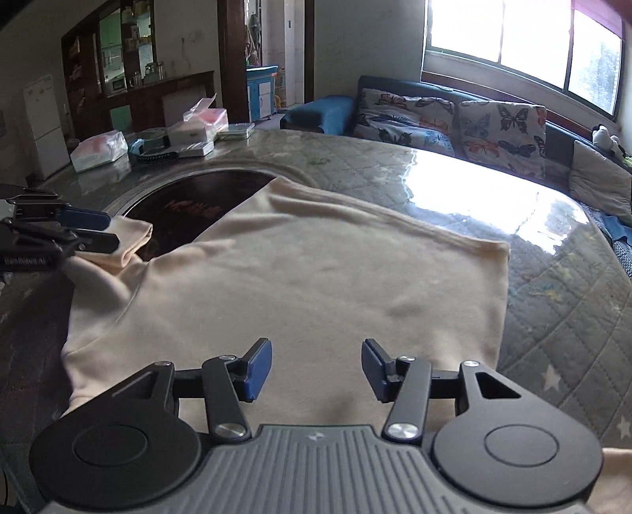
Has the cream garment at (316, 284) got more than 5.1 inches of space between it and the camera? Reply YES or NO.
YES
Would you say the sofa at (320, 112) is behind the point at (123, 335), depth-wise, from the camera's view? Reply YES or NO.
YES
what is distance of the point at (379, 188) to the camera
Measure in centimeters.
36 centimeters
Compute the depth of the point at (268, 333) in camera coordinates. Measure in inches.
7 inches
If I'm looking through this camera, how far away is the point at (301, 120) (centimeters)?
126 centimeters
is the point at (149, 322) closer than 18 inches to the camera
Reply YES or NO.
YES
